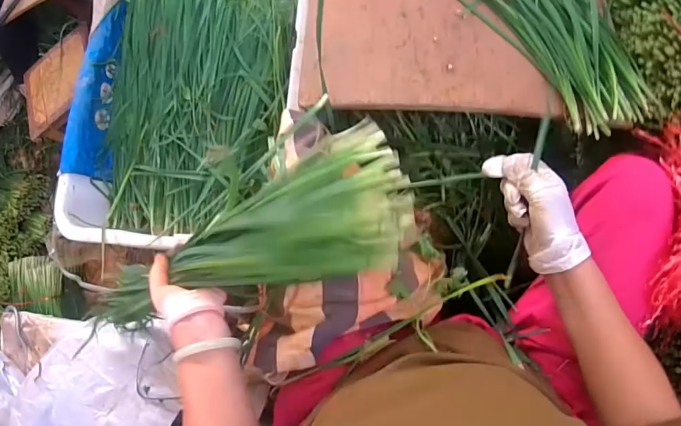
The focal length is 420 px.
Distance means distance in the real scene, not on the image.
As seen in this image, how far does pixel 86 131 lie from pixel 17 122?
0.759m

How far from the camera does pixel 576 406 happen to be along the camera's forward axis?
38.4 centimetres

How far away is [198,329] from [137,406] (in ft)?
0.778

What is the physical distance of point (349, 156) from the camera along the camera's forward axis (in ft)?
1.459

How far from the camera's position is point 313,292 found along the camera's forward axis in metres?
0.448

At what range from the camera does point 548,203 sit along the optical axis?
36.5cm

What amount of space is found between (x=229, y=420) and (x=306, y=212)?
22.1 centimetres

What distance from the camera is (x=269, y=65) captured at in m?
0.695

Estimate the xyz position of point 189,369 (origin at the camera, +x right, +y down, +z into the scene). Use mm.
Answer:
(-155, 163, 396)

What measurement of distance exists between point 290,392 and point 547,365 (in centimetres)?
30.7

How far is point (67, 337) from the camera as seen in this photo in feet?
1.871

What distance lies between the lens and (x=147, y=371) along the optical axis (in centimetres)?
53.8

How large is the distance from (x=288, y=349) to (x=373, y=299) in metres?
0.107

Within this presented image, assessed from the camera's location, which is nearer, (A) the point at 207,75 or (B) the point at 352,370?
(B) the point at 352,370

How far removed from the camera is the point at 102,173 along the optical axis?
2.454ft

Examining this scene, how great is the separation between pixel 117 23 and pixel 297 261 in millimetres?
707

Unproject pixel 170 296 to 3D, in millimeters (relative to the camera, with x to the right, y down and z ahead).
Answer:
(-190, 93, 439)

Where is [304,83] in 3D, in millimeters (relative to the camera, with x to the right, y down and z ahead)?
(-46, -179, 559)

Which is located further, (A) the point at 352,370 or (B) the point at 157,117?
(B) the point at 157,117

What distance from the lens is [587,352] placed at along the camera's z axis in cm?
32.5
